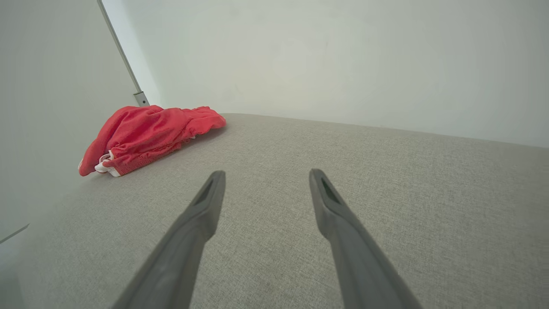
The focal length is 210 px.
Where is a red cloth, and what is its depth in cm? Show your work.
Pixel: (143, 132)
Edges: (133, 106), (158, 158)
Apparent size = √((158 − 133)² + (158 − 106)²) = 58 px
Actual size ≈ 10.1 cm
Depth = focal length × actual size / apparent size = 210 × 10.1 / 58 = 36.6 cm
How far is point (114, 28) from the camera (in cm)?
97.3
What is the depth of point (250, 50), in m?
0.64
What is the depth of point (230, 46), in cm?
67.0
